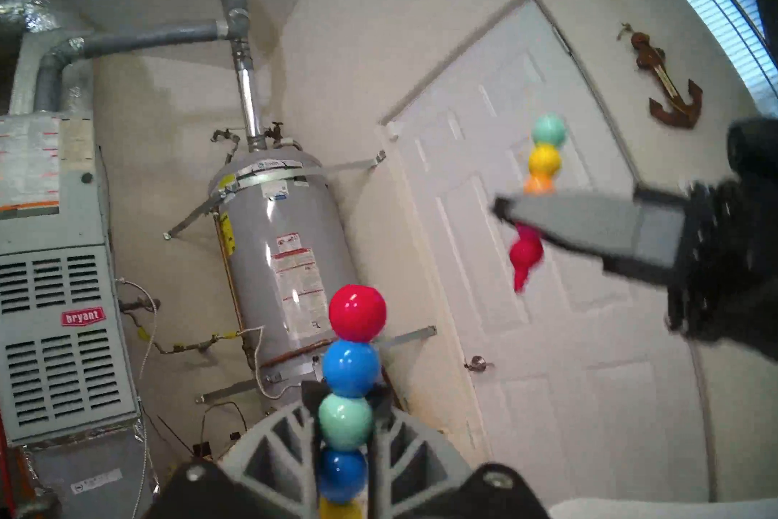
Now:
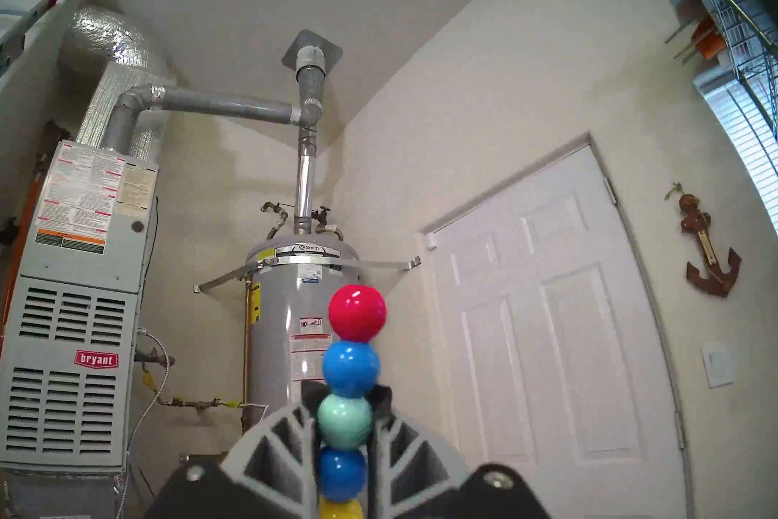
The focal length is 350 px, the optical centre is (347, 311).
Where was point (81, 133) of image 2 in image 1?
[12, 105]
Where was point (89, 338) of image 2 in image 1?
[70, 298]
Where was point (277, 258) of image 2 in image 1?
[238, 183]
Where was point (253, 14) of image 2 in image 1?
out of view
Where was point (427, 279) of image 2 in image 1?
[395, 171]
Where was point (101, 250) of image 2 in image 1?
[57, 210]
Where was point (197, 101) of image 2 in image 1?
[117, 41]
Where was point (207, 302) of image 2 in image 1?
[179, 244]
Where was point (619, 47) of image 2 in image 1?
out of view
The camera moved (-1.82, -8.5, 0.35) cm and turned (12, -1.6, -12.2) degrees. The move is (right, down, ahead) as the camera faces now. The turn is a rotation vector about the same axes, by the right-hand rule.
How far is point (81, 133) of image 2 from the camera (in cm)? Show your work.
Match in image 1: (12, 105)
Lens distortion: too large to triangulate
Depth ≈ 120.8 cm
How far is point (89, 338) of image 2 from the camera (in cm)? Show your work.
Match in image 1: (70, 298)
Lens distortion: too large to triangulate
Depth ≈ 91.5 cm
